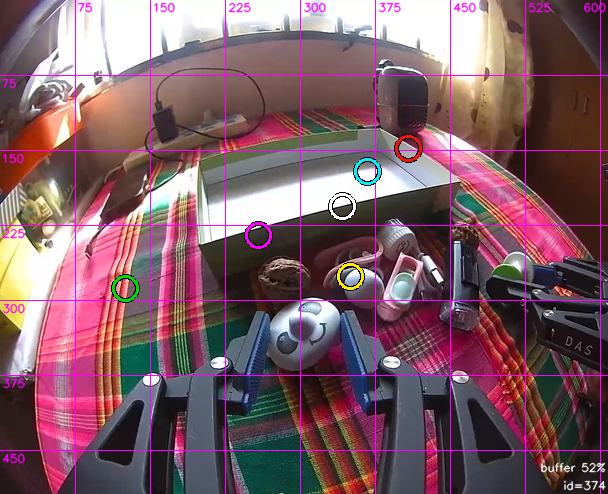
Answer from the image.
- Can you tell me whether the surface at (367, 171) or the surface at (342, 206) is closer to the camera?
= surface at (342, 206)
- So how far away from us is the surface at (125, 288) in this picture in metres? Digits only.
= 0.160
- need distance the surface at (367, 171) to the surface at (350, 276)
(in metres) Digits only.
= 0.171
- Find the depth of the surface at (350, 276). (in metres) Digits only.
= 0.136
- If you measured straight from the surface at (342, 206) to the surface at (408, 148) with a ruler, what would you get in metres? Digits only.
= 0.164
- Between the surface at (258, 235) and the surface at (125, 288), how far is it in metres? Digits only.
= 0.133
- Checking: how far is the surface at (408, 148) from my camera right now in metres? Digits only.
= 0.240
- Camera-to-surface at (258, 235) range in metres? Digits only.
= 0.147
